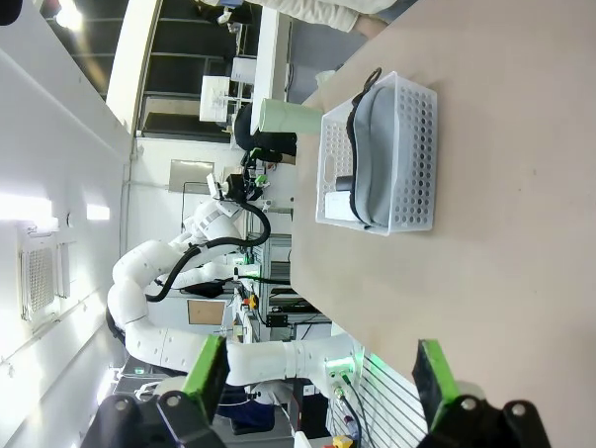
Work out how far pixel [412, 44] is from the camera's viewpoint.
0.500 meters.

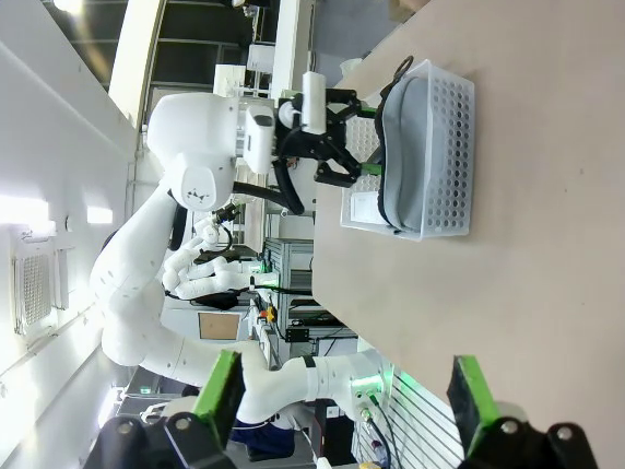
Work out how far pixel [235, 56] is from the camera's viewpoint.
5.686 meters.

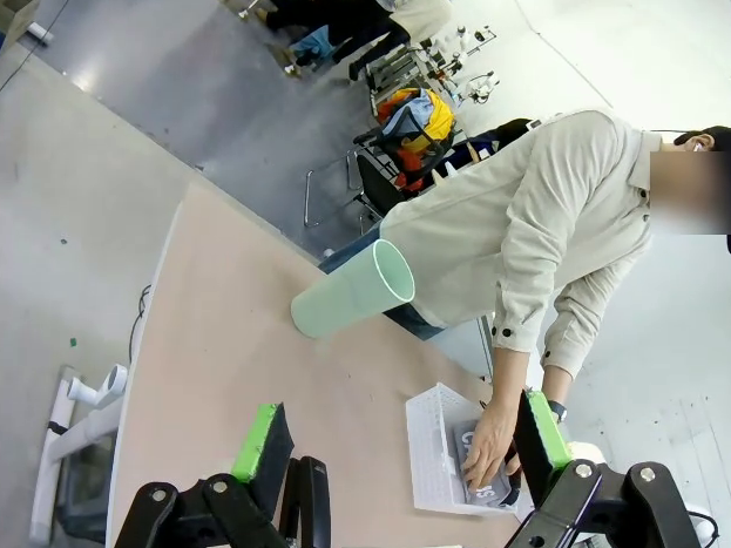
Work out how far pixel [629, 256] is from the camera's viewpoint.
0.792 meters.

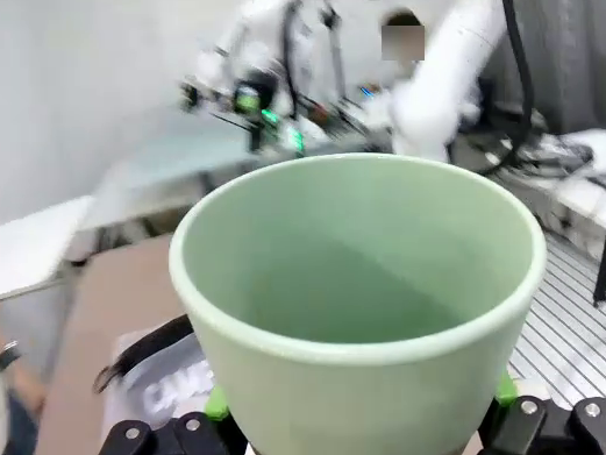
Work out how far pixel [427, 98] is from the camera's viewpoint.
0.686 meters.

